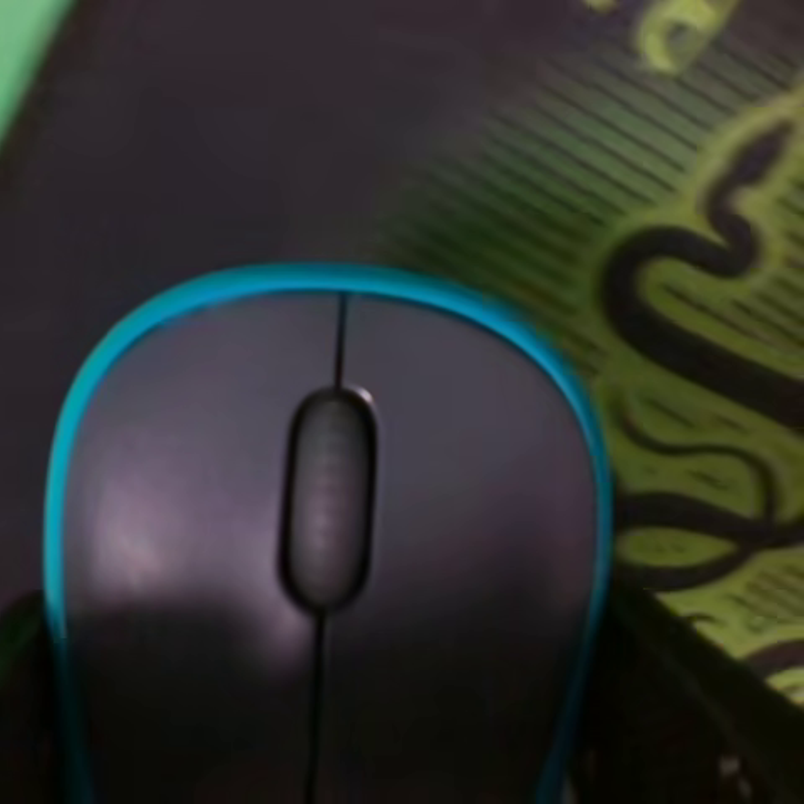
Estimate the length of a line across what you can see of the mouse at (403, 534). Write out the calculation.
Physical size ~ 5.9 cm
Opposite edges: (46, 534), (608, 534)
Size in pixels = 608 - 46 = 562 px
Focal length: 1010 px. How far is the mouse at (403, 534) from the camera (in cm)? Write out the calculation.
Distance = focal length * physical size / size in pixels = 1010 * 5.9 / 562 = 10.6 cm
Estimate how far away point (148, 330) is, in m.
0.105
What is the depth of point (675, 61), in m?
0.177
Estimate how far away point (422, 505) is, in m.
0.104
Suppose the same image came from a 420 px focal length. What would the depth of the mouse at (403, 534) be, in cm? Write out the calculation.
Distance = focal length * physical size / size in pixels = 420 * 5.9 / 562 = 4.4 cm
